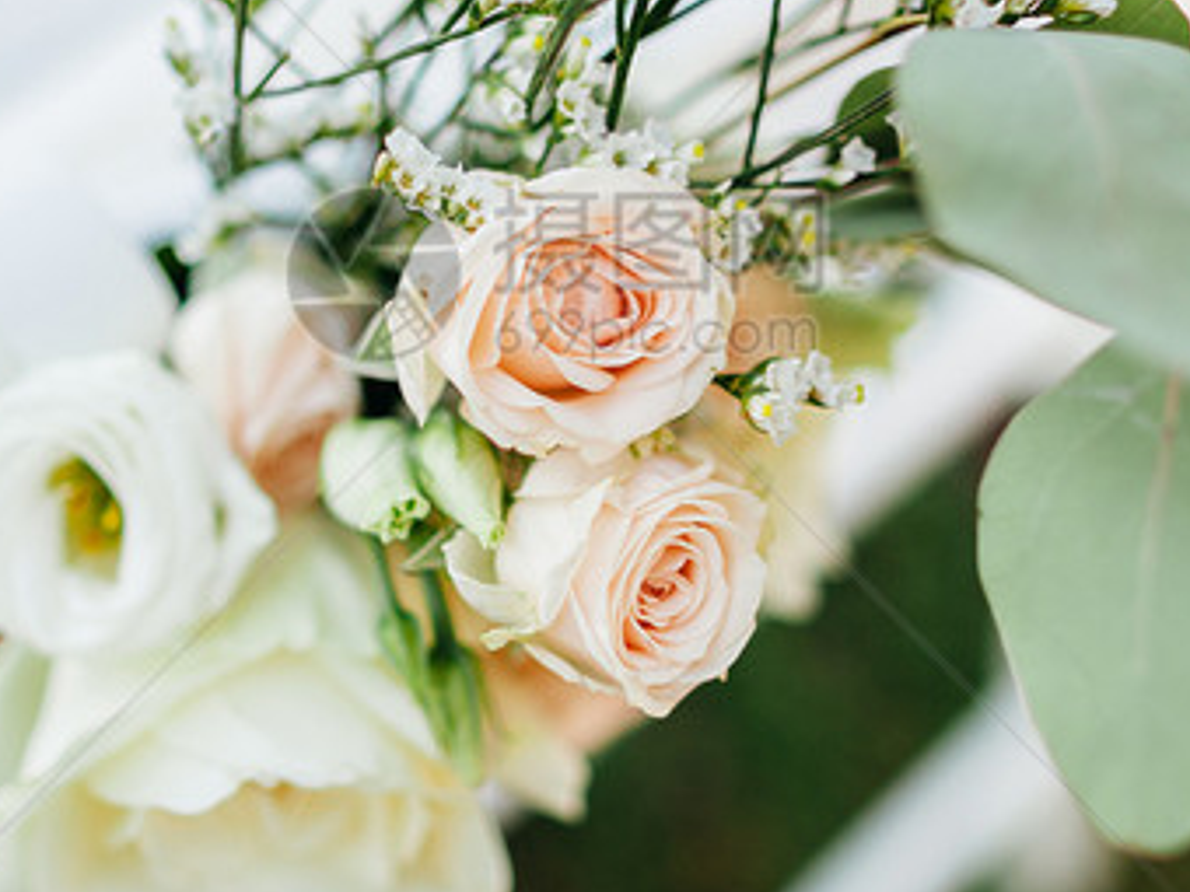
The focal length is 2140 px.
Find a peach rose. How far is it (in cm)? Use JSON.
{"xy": [572, 313], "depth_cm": 26.5}
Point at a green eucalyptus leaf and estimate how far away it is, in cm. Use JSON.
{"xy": [1167, 585], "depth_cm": 25.3}
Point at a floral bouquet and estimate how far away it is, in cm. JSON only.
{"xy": [628, 376], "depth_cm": 26.9}
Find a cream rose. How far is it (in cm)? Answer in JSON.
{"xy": [229, 785], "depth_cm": 29.1}
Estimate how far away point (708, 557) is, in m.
0.280
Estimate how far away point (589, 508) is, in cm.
27.4
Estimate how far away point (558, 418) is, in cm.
26.6
